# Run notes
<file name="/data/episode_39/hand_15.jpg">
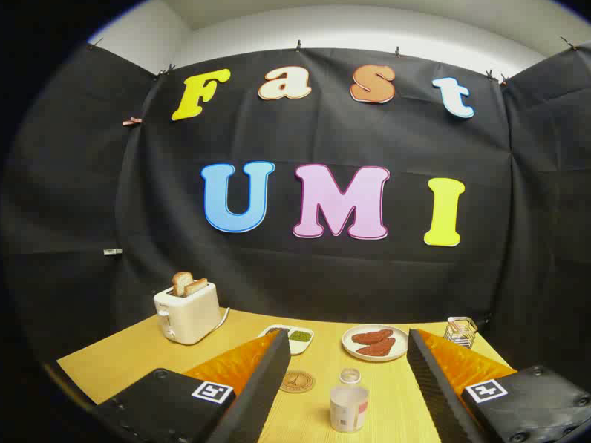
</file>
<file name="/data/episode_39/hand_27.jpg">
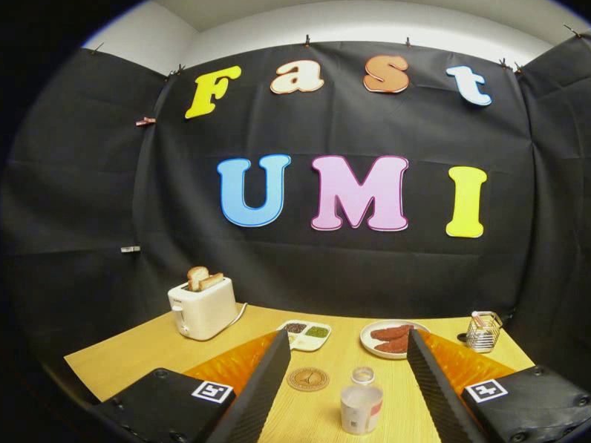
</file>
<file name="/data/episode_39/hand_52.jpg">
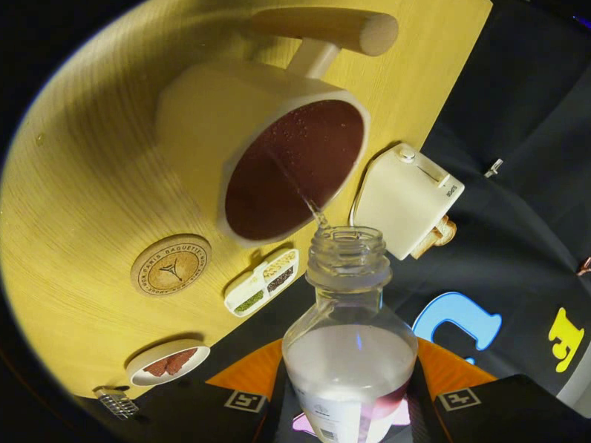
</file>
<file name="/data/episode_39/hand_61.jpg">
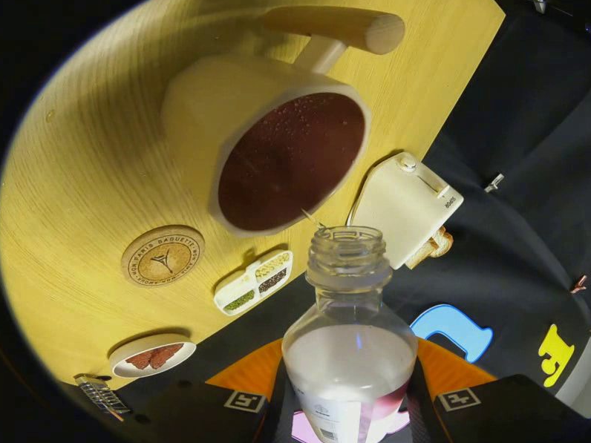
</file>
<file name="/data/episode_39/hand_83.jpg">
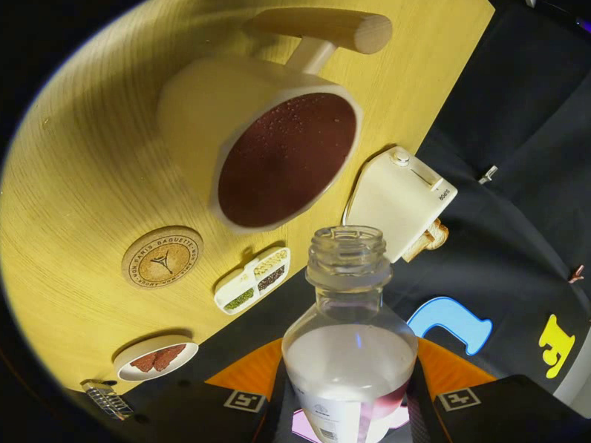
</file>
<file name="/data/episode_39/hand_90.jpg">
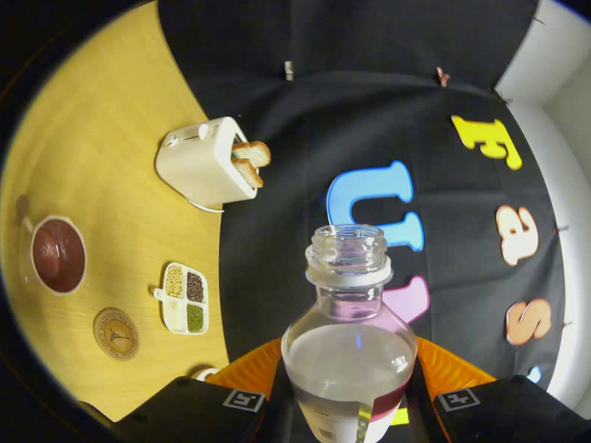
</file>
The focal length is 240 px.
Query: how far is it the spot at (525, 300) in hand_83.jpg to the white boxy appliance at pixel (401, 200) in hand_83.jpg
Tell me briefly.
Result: Estimated: 82.3 centimetres.
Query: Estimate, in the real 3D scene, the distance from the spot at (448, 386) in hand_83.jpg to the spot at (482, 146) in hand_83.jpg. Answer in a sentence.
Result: They're about 112.4 centimetres apart.
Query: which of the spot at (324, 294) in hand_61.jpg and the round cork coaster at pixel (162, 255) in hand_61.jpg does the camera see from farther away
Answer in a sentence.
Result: The more distant is the round cork coaster at pixel (162, 255) in hand_61.jpg.
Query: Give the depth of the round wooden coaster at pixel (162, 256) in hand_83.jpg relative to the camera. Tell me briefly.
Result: Close to 19.8 centimetres.
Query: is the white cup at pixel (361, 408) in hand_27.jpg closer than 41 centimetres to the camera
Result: Yes.
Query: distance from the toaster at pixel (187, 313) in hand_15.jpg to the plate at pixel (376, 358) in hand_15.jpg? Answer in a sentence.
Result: It comes to 51.1 centimetres.
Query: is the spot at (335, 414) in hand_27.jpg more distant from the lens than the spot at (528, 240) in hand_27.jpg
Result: No.
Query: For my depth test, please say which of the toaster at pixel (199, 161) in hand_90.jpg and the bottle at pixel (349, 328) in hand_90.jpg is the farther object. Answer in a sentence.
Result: The toaster is farther.
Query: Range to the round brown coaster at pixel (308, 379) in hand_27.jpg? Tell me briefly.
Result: 39.3 centimetres from the camera.
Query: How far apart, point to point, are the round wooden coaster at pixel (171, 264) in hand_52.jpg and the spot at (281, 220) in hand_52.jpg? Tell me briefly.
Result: roughly 14.6 centimetres
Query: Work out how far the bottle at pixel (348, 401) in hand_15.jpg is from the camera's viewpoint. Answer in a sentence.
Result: Its depth is about 24.9 centimetres.
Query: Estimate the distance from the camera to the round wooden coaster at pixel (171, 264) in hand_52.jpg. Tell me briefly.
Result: Estimated at 19.8 centimetres.
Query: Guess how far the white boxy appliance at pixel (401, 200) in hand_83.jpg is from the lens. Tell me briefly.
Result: Maybe 36.1 centimetres.
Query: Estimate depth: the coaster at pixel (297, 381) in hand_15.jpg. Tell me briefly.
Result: Close to 41.0 centimetres.
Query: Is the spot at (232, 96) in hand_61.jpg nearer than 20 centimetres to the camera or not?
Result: Yes.
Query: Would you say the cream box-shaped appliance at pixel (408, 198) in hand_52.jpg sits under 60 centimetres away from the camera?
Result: Yes.
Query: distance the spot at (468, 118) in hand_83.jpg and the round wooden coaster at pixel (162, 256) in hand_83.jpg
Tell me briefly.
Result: Around 115.0 centimetres.
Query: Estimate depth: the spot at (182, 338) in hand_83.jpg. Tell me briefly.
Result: 31.1 centimetres.
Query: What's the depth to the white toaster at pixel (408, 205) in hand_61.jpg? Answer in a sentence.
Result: It's 35.1 centimetres away.
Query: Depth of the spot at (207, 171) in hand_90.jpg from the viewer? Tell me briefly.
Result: 44.0 centimetres or so.
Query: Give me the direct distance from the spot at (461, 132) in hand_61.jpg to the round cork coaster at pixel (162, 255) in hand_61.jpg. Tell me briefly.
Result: Roughly 115.1 centimetres in a straight line.
